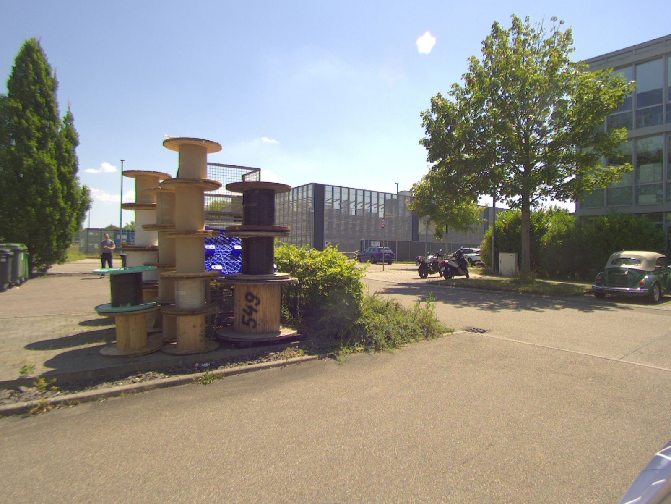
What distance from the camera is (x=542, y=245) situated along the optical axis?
1974 centimetres

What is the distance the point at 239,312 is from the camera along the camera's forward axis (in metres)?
6.20

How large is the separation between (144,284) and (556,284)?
541 inches

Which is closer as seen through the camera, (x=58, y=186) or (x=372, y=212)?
(x=58, y=186)

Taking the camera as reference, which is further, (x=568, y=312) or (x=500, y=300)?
(x=500, y=300)

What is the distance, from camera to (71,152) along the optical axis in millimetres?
17618

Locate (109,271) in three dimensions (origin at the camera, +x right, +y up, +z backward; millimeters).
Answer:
(-2913, -249, -5376)

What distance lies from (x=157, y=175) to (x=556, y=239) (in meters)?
17.9

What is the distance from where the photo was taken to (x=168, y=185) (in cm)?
581

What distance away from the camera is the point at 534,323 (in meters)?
8.40

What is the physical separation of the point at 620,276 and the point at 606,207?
10.8m

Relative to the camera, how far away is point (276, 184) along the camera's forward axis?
6068mm

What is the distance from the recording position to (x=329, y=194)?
52.0m

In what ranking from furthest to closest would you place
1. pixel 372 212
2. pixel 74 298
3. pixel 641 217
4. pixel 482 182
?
pixel 372 212
pixel 641 217
pixel 482 182
pixel 74 298

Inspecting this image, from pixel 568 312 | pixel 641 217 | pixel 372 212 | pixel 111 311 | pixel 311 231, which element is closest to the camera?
pixel 111 311

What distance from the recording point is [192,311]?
5.54 metres

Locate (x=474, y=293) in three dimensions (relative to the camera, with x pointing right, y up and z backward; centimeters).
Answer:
(443, -127, -1331)

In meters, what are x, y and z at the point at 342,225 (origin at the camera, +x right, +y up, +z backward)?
(0.90, 3.29, -53.08)

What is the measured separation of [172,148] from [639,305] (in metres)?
12.0

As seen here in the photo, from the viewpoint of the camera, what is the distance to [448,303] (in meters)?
11.1

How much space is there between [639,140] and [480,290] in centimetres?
1334

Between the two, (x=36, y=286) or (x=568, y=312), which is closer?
(x=568, y=312)

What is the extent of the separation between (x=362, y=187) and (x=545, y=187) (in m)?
40.3
